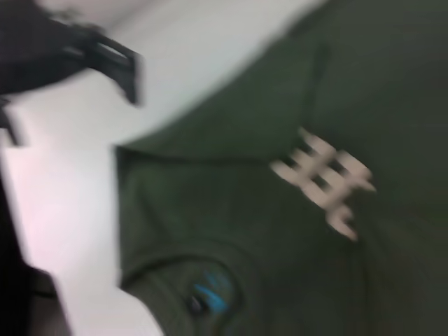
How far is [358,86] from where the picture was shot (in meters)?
0.46

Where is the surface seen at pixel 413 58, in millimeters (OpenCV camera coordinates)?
(195, -117, 451)

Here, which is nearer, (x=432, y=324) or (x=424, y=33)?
(x=432, y=324)

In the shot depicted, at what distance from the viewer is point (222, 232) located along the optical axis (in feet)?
1.32

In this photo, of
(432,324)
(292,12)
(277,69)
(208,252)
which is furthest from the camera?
(292,12)

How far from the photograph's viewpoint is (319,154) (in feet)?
1.37

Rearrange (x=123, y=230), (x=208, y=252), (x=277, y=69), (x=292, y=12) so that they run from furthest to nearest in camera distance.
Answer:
(x=292, y=12), (x=277, y=69), (x=123, y=230), (x=208, y=252)

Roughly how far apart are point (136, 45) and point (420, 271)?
62.7 cm

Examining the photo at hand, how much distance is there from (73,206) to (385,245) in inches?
14.67

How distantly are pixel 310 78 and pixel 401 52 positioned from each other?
100 millimetres

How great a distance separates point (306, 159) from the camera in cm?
42.0

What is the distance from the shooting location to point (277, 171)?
42.7 centimetres

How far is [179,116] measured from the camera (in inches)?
22.18

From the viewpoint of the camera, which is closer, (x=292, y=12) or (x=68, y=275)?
(x=68, y=275)

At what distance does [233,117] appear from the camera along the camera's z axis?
1.661 feet

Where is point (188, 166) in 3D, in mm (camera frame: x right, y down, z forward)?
(-45, -4, 485)

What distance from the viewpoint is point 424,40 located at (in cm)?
46.3

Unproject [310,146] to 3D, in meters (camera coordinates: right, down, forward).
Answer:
(0.084, -0.024, 0.431)

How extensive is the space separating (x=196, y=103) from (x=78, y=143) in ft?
0.62

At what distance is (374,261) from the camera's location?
324 millimetres

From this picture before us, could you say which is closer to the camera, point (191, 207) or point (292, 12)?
point (191, 207)

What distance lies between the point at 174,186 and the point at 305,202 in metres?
0.16

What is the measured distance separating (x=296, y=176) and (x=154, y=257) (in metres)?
0.16
